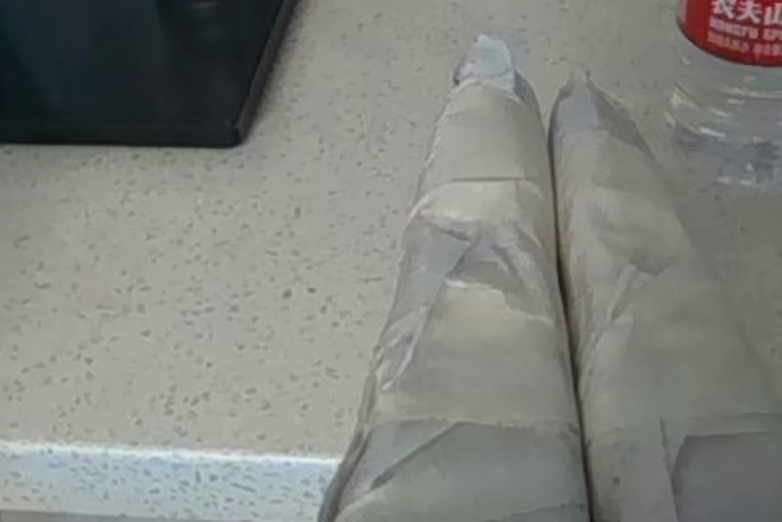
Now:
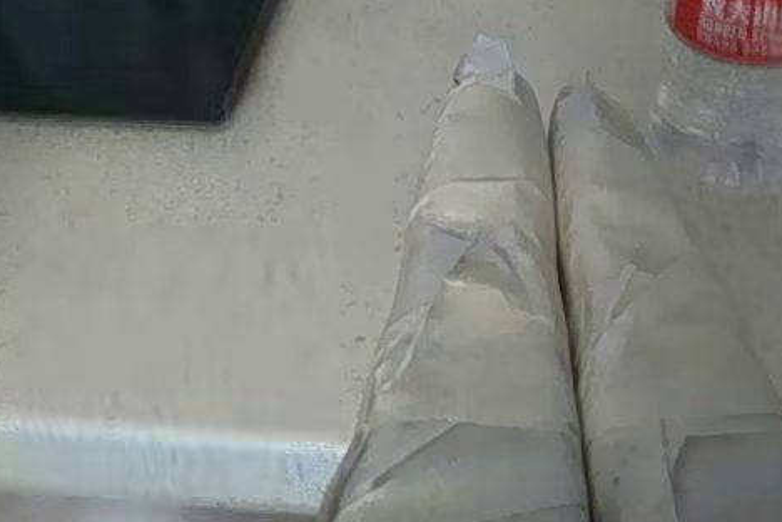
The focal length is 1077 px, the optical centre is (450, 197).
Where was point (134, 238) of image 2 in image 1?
[153, 258]
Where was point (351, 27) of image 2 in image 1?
[364, 41]
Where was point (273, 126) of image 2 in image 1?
[289, 141]
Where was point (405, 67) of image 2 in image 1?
[418, 79]
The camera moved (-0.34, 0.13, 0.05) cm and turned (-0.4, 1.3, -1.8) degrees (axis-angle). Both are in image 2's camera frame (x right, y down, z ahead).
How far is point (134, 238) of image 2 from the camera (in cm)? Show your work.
In image 1: (153, 258)
Lens distortion: small
Without the rotation = (153, 258) rotated by (0.4, -1.3, 1.8) degrees = (125, 241)
Shift in x = 125 - 134 = -9 px, too small to triangulate
Depth by eye: about 40.4 cm
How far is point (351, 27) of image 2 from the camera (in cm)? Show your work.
In image 1: (364, 41)
Lens distortion: small
Without the rotation = (364, 41) rotated by (0.4, -1.3, 1.8) degrees = (344, 30)
Shift in x = 344 - 351 = -7 px, too small to triangulate
Depth by eye: about 50.2 cm
